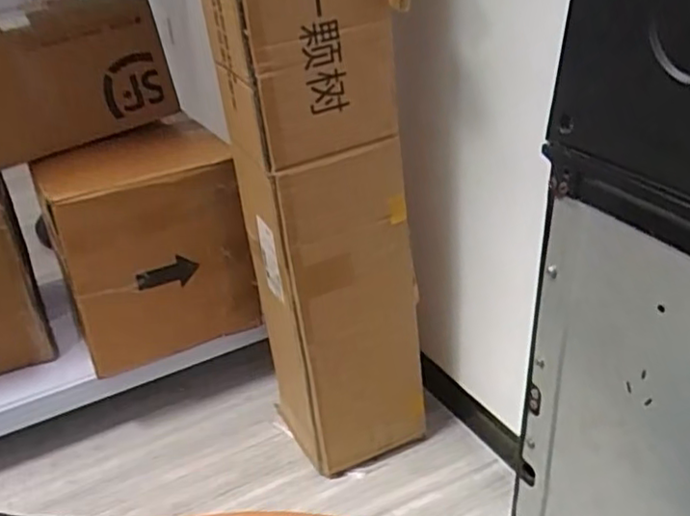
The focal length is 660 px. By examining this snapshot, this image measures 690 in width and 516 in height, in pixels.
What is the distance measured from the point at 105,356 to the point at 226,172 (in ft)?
1.24

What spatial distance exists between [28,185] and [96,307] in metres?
0.72

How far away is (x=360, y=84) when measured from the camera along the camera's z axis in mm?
867

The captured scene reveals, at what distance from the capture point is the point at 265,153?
87.7 centimetres

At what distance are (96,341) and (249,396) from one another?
31.2 cm

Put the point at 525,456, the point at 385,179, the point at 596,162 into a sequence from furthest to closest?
the point at 385,179
the point at 525,456
the point at 596,162

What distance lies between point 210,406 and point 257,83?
703mm

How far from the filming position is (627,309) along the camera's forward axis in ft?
1.17

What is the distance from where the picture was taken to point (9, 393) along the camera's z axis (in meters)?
1.13

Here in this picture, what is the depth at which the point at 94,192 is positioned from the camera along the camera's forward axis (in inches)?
39.79

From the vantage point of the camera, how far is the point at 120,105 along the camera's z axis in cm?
117.4

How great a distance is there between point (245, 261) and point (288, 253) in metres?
0.27

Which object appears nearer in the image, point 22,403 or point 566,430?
point 566,430

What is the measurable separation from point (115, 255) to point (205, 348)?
25.6 centimetres

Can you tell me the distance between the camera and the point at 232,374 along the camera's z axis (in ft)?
4.29

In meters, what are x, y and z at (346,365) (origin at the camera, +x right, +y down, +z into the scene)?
(0.002, 0.166, 1.018)

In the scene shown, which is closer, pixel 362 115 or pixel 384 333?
pixel 362 115

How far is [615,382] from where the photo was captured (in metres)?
0.38

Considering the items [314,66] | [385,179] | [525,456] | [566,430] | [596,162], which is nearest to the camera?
[596,162]

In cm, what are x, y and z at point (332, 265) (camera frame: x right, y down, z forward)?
(-1.7, 1.0, 91.2)

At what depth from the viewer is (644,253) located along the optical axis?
335 mm

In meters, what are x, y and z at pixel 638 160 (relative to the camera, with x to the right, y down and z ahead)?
(0.145, -0.048, 0.326)

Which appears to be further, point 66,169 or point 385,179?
point 66,169
